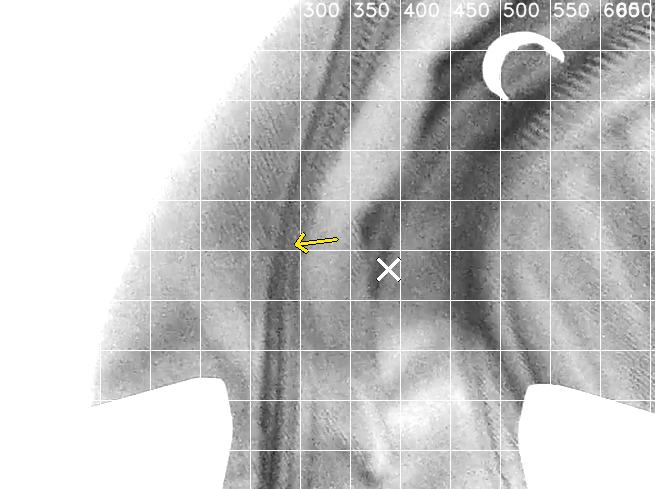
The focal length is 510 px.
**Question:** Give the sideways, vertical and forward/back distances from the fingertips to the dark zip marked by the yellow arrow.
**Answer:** 2.1 cm to the left; 1.9 cm up; 4.5 cm forward.

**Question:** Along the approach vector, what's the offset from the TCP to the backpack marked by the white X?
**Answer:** 5.4 cm.

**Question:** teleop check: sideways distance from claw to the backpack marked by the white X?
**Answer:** 0.2 cm to the right.

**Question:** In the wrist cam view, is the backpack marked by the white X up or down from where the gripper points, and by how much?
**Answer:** 0.8 cm up.

